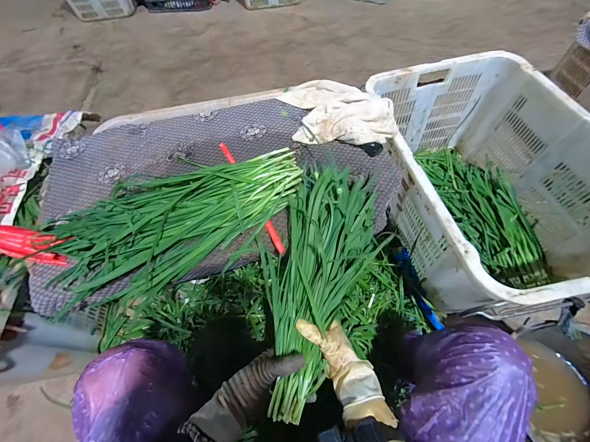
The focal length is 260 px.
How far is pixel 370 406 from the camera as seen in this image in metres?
0.37

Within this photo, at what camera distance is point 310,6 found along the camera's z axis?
2.00m

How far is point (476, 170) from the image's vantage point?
3.178 ft

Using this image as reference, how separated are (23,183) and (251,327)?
23.95 inches

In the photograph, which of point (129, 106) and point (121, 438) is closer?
point (121, 438)

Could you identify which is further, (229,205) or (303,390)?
(229,205)

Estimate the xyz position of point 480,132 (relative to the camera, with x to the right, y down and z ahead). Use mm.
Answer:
(682, -326, 970)

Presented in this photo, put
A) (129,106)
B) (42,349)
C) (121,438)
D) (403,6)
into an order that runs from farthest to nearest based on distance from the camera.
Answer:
(403,6)
(129,106)
(42,349)
(121,438)

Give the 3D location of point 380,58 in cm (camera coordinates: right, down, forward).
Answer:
(50.2, -95.0, 154.2)

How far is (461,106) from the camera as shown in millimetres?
956

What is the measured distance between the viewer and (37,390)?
0.77 meters

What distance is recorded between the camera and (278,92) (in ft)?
2.60

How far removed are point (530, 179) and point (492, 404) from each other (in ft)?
2.61

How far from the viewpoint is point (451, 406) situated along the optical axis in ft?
1.09

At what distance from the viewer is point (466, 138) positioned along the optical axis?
1.03 meters

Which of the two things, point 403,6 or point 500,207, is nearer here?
point 500,207

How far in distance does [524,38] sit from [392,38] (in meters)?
0.76

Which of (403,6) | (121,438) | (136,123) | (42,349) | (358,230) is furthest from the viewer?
(403,6)

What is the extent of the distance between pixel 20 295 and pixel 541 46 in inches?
97.50

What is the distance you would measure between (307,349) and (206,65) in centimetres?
175.1

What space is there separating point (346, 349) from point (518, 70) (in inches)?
37.15

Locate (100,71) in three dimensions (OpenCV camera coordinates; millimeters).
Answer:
(-1240, -953, 1682)

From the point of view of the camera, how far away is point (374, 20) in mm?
1775
